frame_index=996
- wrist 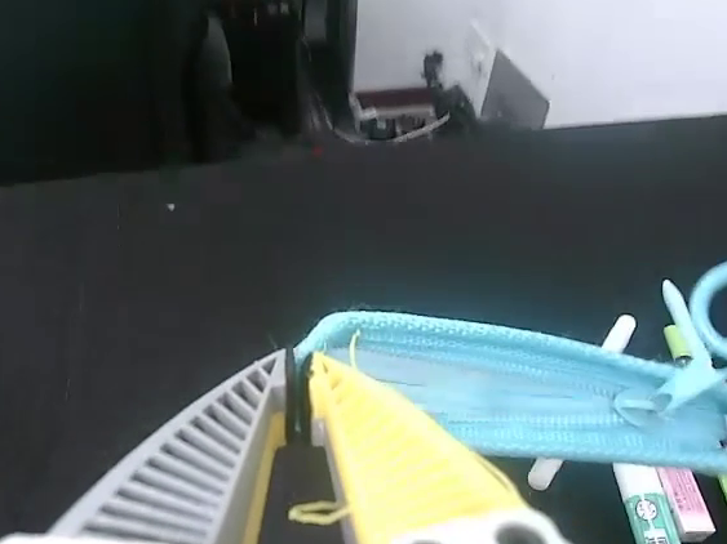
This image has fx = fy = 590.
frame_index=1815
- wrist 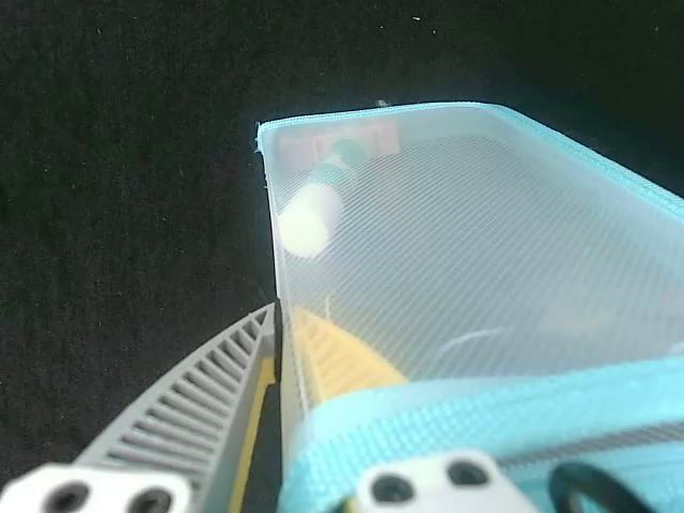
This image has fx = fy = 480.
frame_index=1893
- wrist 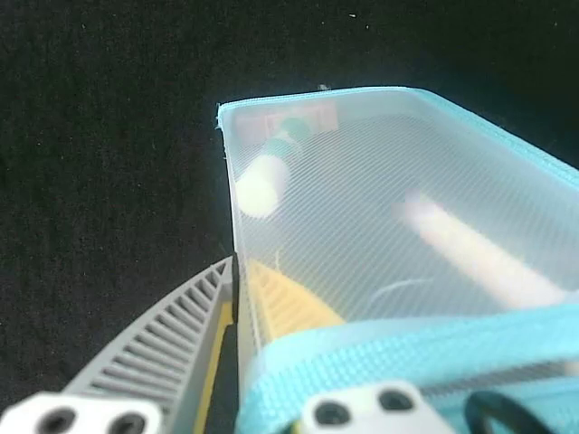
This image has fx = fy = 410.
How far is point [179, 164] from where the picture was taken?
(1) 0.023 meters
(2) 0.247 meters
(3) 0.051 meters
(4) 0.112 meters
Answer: (2)
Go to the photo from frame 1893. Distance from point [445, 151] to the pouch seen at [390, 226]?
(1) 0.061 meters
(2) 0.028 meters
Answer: (1)
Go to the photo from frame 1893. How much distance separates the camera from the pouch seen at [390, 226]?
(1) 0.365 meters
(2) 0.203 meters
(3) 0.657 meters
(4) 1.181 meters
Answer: (2)
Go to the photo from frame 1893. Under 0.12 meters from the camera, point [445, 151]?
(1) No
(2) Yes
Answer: (1)
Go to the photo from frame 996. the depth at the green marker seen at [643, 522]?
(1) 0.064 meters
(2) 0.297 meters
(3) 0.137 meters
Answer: (2)
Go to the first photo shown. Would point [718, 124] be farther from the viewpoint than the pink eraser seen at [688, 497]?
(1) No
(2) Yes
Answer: (2)
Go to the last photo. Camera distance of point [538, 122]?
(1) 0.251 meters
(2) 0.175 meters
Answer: (1)
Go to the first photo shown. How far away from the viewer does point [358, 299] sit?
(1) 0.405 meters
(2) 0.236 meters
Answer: (1)
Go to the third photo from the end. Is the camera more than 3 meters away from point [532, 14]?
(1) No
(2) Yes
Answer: (1)
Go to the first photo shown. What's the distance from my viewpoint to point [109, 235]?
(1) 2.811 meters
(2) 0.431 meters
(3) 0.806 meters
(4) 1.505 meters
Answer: (2)
